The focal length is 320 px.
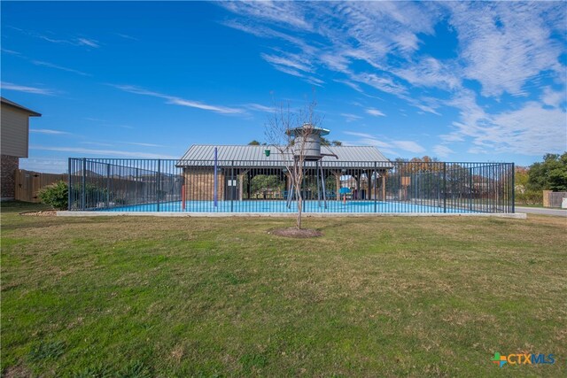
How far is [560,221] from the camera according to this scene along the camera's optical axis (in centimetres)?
1234

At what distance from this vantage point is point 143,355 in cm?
254

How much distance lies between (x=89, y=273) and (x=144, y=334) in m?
2.12

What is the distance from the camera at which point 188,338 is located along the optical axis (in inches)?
110

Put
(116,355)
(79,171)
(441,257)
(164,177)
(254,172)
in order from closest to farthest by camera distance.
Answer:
1. (116,355)
2. (441,257)
3. (79,171)
4. (164,177)
5. (254,172)

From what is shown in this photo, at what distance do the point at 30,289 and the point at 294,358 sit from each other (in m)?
3.34

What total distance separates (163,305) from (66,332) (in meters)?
0.88

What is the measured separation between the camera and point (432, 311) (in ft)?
11.3

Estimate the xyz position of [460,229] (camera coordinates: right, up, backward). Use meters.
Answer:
(5.08, -1.17, -9.21)

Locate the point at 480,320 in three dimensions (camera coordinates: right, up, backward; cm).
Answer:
(198, -133, -322)

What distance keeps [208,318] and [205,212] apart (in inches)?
380

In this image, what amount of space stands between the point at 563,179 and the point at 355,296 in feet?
115

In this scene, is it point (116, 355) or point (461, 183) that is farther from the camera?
point (461, 183)

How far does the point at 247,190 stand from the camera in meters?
25.4

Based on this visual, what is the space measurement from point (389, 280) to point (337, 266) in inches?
33.8

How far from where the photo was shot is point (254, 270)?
15.5 feet

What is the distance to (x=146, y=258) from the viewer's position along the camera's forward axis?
17.4ft

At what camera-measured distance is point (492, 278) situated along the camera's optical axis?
454 cm

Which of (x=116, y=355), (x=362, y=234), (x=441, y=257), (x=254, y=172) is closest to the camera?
(x=116, y=355)

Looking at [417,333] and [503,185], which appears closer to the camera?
[417,333]

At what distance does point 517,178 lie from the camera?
3769 centimetres

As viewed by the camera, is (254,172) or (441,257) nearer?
(441,257)

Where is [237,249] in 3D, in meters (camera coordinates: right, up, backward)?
(-0.87, -1.14, -6.08)
